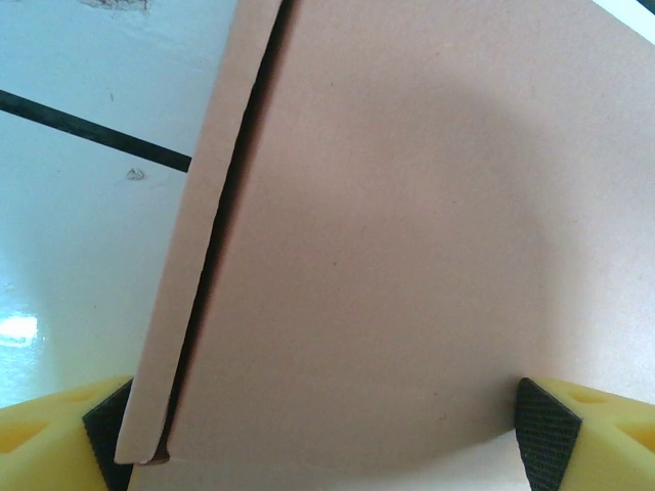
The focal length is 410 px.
> What is the distance between the camera and the point at column 225, row 349?
0.076 meters
> Given 0.16 meters, is the point at column 445, row 294 nearer the camera than that?
yes
> Determine whether the point at column 269, row 90 or the point at column 50, row 344 is closer to the camera.
the point at column 269, row 90
